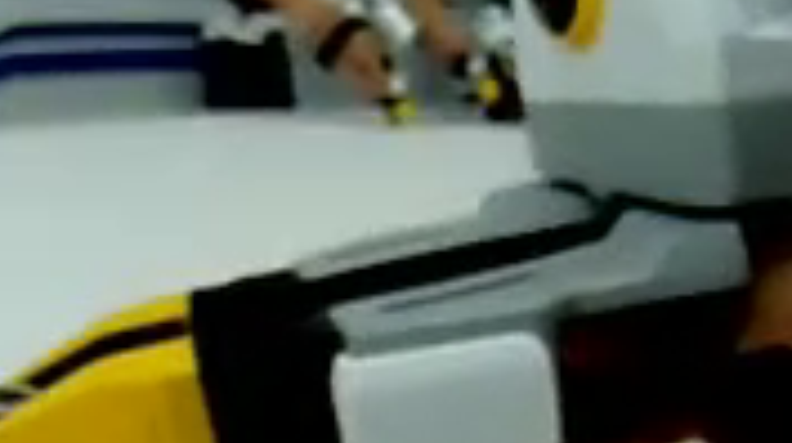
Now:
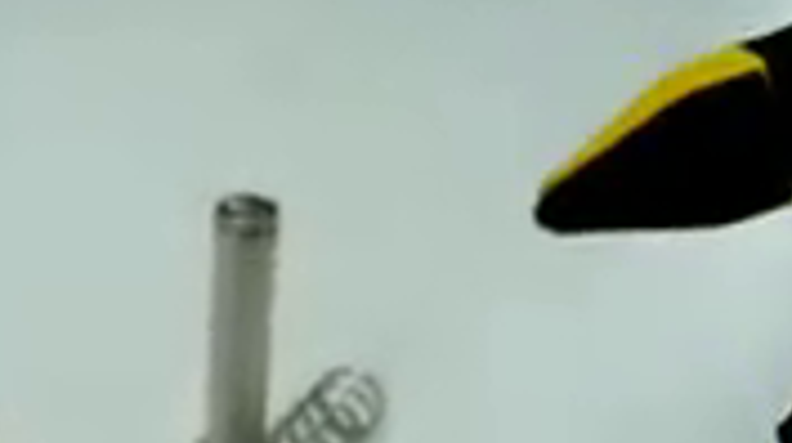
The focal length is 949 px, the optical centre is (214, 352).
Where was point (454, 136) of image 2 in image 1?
hidden
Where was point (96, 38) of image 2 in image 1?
hidden
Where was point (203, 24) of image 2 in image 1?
hidden
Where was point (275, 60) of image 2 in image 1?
hidden
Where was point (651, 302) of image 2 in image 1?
out of view
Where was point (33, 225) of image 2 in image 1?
out of view
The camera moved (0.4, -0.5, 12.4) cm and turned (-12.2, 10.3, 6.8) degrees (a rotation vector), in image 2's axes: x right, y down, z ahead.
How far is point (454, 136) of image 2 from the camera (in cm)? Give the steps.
In image 1: hidden, so can't triangulate
Depth by eye ≈ 35.8 cm
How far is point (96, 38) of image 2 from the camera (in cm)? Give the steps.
In image 1: hidden, so can't triangulate
Depth by eye ≈ 46.6 cm
